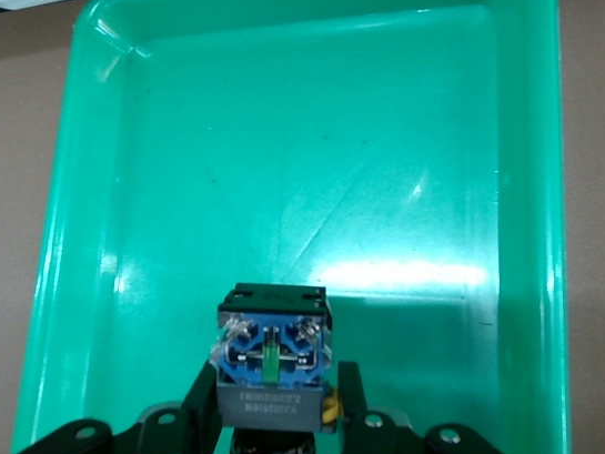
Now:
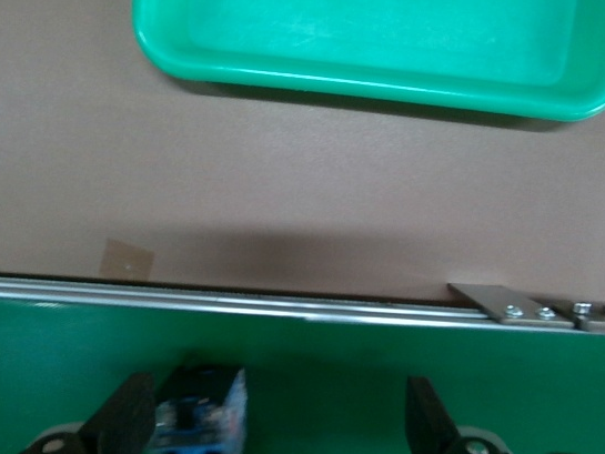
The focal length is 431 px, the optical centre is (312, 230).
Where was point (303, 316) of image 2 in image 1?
out of view
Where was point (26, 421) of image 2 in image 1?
out of view
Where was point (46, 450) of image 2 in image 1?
on the gripper
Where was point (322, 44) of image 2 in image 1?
out of view
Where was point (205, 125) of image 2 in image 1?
out of view
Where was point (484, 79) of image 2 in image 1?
out of view
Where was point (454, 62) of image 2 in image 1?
out of view
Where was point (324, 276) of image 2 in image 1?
out of view
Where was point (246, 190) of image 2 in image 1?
out of view
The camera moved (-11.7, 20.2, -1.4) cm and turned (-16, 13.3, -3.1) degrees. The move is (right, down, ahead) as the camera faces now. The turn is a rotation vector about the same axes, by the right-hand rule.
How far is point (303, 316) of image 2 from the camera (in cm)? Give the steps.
Match in image 1: out of view, so can't triangulate
Depth ~ 18.3 cm
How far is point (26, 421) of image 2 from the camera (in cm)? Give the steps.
Match in image 1: out of view, so can't triangulate
Depth ~ 18.8 cm
